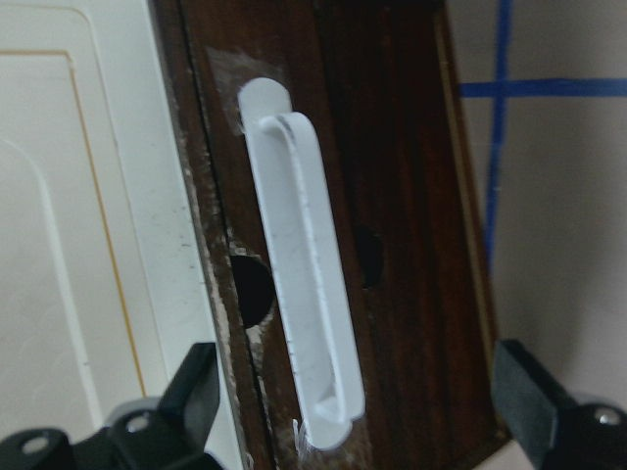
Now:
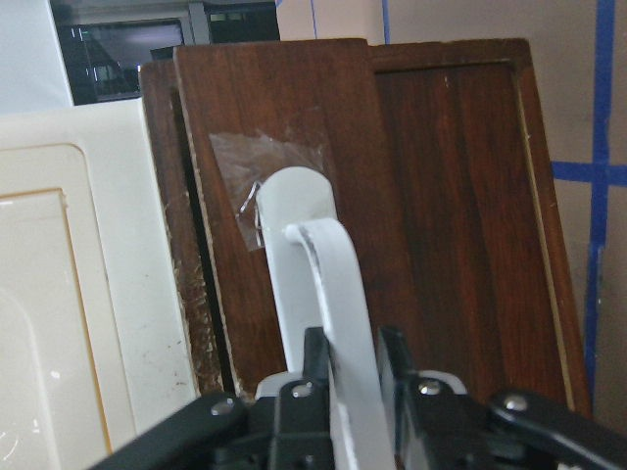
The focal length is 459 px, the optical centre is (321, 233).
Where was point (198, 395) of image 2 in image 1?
[205, 253]
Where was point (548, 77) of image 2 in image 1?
[461, 17]
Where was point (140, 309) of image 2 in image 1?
[148, 175]
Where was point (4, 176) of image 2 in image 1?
[9, 31]
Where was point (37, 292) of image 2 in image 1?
[47, 151]
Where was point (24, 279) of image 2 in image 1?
[33, 137]
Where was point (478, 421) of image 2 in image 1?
on the gripper
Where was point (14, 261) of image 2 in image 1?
[22, 118]
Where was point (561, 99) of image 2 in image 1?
[471, 33]
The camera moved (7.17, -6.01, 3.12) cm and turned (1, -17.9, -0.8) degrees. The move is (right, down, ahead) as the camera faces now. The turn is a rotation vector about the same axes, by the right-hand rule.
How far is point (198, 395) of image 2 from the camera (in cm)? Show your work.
In image 1: (205, 253)
Lens distortion: small
Corrected for the turn = (205, 253) rotated by (-1, 17.9, 0.8) degrees = (350, 260)
Disparity in x = 350 - 198 = 152 px
Pixels from centre = 350 - 321 = 29 px
Depth = (focal length * move right - pixels from centre * move ahead) / disparity = (459 * 7.17 - 29 * 3.12) / 152 = (3291.03 - 90.48) / 152 = 3200.55 / 152 = 21.1 cm
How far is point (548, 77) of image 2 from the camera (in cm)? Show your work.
In image 1: (461, 17)
Lens distortion: small
Corrected for the turn = (461, 17) rotated by (-1, 17.9, 0.8) degrees = (642, -5)
Disparity in x = 642 - 548 = 94 px
Pixels from centre = 642 - 321 = 321 px
Depth = (focal length * move right - pixels from centre * move ahead) / disparity = (459 * 7.17 - 321 * 3.12) / 94 = (3291.03 - 1001.52) / 94 = 2289.51 / 94 = 24.4 cm
